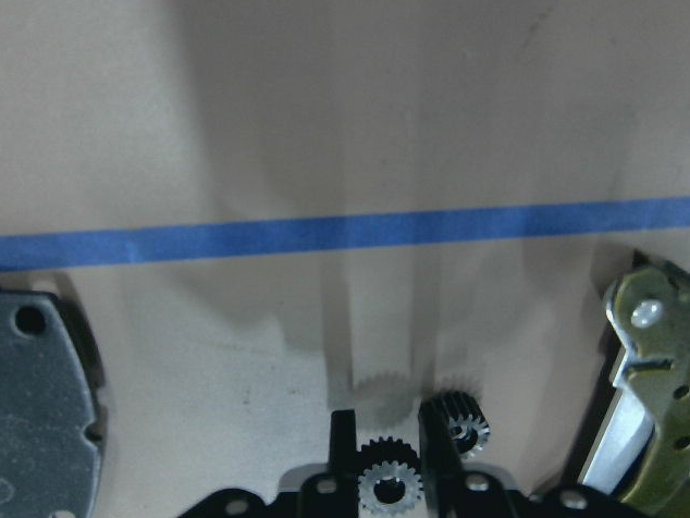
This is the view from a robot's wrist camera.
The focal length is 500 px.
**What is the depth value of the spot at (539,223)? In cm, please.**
14.3

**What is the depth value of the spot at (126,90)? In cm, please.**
11.2

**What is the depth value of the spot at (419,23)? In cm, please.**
11.4

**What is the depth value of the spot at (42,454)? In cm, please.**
14.4

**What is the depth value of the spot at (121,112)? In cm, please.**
11.4

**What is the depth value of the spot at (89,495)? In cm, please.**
15.4

